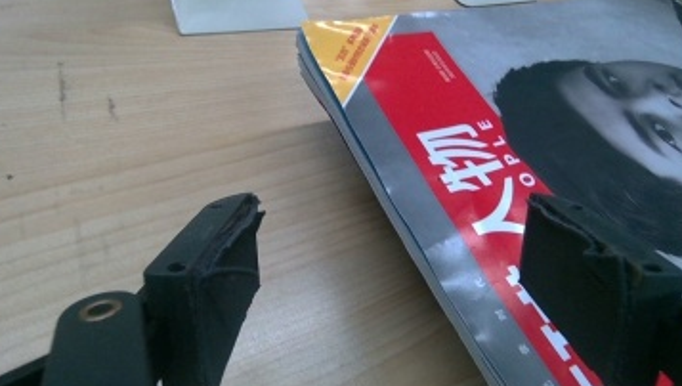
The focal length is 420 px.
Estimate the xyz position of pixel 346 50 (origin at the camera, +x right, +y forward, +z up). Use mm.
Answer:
(3, 182, 62)

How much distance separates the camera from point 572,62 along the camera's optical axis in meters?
0.209

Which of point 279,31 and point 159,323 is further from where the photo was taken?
point 279,31

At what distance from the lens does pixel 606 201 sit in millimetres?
159

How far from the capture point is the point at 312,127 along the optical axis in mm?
229

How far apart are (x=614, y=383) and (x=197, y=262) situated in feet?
0.243

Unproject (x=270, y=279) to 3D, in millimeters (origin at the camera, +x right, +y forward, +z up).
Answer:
(-30, 174, -36)

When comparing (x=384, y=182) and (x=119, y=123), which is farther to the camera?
(x=119, y=123)

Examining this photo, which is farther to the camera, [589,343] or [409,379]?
[409,379]

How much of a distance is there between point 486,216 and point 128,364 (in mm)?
123

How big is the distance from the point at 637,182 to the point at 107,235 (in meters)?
0.220

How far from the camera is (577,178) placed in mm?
164

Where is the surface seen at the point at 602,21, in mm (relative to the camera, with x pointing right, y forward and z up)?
(150, 235, 98)

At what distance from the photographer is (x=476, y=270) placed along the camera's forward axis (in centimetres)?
13.3

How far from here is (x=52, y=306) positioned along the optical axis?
0.504ft

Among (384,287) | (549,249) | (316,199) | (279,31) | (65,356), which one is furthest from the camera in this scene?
(279,31)

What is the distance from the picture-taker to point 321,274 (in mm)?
179

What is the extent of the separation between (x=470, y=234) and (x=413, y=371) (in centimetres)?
6.2

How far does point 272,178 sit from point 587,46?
0.592ft

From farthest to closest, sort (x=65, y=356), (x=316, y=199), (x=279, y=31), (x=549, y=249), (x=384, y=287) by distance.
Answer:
(x=279, y=31) > (x=316, y=199) > (x=384, y=287) > (x=549, y=249) > (x=65, y=356)

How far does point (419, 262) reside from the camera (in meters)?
0.137

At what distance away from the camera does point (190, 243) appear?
0.250ft

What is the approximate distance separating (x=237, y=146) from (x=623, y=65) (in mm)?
204
